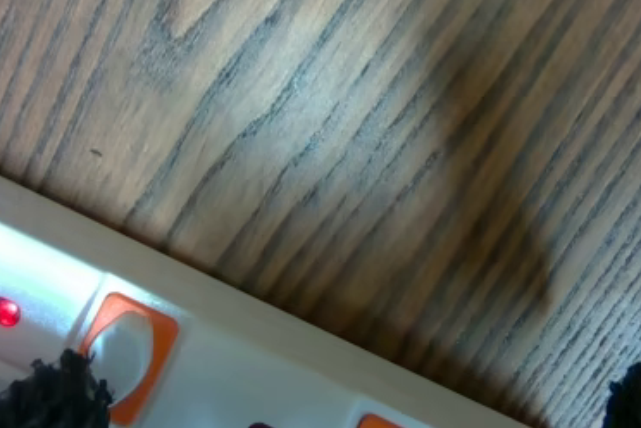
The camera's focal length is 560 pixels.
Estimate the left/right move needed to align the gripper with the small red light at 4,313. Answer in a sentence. Centering the tool tip on the small red light at 4,313 calls for a sideways translation of 0.068 m left.
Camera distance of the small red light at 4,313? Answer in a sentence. The camera is separated from the small red light at 4,313 by 0.104 m.
